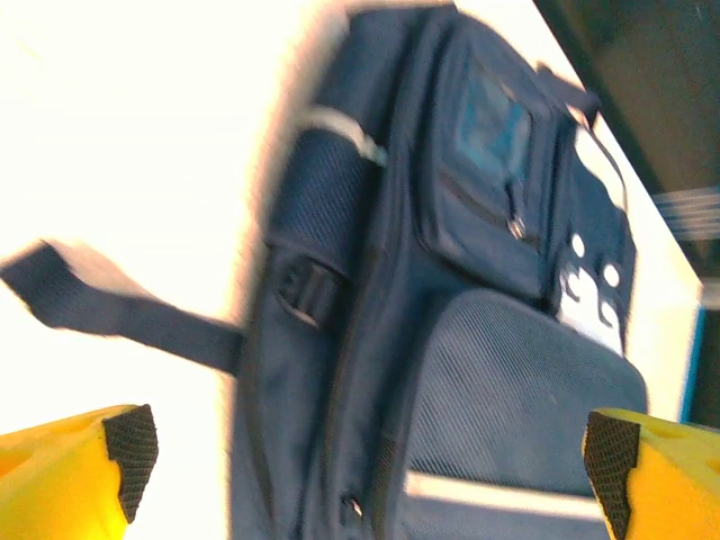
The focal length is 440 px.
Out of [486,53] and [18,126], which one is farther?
[486,53]

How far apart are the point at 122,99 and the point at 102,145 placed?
27 mm

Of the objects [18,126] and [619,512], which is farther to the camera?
[18,126]

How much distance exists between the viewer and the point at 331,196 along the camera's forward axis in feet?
0.821

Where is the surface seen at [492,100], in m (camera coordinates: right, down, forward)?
(0.092, -0.117, 0.303)

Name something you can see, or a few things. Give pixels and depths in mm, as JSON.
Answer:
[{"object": "backpack", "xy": [450, 339], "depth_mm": 223}]

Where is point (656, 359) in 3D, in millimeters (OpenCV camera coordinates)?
(454, 138, 663)

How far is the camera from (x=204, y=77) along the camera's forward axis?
0.831ft

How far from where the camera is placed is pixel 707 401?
752 millimetres

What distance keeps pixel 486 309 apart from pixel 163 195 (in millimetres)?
188

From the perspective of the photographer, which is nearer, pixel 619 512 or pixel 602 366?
pixel 619 512

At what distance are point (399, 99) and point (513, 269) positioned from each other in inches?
5.13

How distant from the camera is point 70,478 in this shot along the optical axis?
0.229 feet

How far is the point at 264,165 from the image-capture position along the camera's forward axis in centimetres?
27.6

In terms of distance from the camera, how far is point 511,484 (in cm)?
23.9

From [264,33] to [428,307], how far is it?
0.658 feet

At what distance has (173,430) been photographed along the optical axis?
243 millimetres

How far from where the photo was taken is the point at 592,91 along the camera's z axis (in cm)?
53.8
